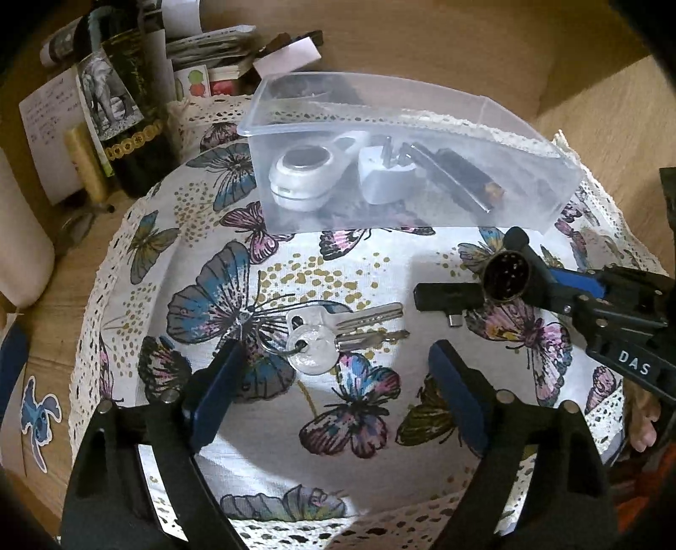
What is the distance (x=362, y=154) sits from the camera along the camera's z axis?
0.395ft

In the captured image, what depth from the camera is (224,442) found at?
89mm

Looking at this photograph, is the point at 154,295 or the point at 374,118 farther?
the point at 374,118

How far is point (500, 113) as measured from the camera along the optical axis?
0.693 feet

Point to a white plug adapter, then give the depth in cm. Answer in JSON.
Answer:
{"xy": [387, 177], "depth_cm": 13.6}

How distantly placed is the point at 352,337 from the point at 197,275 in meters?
0.096

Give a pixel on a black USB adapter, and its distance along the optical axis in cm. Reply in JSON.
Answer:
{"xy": [447, 298], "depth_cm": 13.8}

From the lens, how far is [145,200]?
0.179m

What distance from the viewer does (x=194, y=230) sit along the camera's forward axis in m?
0.159

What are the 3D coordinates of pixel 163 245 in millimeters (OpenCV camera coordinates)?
(-121, -20, 150)

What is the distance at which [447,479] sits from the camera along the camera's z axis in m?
0.083

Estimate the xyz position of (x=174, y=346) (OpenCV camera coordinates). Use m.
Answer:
(-0.083, 0.037, 0.109)

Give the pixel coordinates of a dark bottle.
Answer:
(121, 106)

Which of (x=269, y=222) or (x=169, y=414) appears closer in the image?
(x=169, y=414)

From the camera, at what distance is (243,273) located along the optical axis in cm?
14.1

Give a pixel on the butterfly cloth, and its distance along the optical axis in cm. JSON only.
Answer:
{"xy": [346, 465], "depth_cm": 8.9}

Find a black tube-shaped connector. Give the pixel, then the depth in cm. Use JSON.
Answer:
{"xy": [506, 274], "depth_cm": 13.3}

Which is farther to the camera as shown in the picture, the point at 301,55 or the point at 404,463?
the point at 301,55

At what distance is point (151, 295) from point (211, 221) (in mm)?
68

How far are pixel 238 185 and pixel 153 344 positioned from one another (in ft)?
0.445

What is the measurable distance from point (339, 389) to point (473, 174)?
0.144 meters

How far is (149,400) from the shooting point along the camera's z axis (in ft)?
0.280

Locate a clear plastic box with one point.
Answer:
(499, 127)
